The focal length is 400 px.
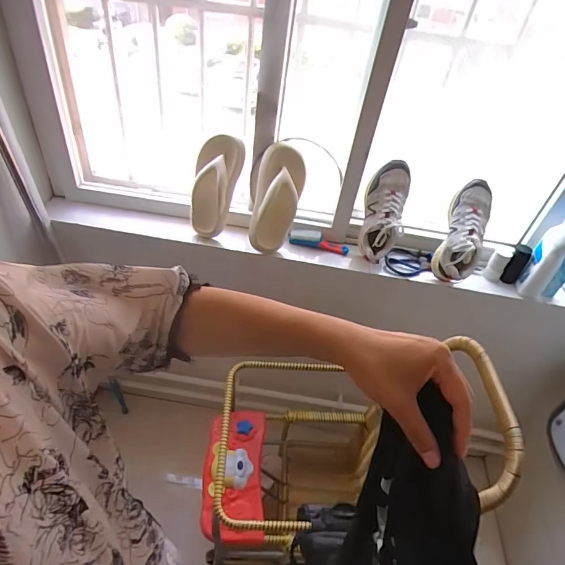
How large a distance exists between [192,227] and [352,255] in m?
0.42

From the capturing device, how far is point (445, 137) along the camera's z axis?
3.539 feet

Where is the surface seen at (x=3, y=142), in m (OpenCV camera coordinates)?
(-0.740, -0.370, 1.069)

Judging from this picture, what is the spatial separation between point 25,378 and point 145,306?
13.2cm

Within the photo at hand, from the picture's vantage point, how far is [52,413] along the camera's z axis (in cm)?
27.9

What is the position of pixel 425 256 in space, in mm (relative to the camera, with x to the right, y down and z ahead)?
(374, -67, 1051)

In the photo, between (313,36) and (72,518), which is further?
(313,36)

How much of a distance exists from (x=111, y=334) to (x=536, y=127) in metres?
1.11

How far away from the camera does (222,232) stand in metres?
1.01

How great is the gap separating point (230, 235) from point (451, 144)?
64.7cm

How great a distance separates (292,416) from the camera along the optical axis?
110.3 cm

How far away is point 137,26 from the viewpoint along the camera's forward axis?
1854 mm

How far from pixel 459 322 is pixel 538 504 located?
0.70m

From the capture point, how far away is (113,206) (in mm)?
1030

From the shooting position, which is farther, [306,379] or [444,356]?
[306,379]

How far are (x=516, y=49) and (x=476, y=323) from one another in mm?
620

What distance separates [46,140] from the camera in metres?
1.33

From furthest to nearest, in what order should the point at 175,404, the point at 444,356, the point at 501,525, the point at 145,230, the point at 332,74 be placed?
the point at 175,404
the point at 501,525
the point at 145,230
the point at 332,74
the point at 444,356

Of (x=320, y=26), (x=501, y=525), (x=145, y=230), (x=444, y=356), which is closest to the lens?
(x=444, y=356)

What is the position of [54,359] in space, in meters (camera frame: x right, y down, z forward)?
(-0.161, 0.055, 0.285)

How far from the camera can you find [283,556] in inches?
40.55

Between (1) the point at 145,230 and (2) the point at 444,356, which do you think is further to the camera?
(1) the point at 145,230

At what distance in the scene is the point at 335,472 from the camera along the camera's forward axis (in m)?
1.18
